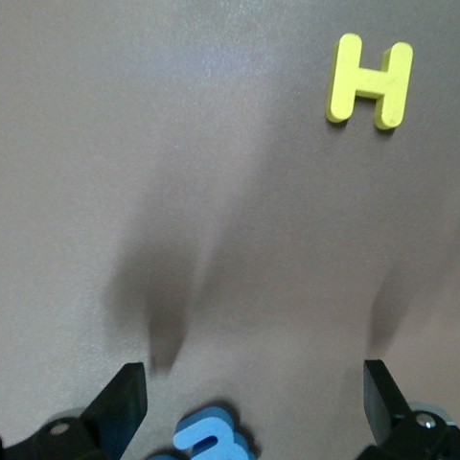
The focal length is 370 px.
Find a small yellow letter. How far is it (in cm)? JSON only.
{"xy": [385, 85], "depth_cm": 14.2}
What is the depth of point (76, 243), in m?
0.148
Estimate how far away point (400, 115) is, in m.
0.144
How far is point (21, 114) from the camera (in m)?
0.140
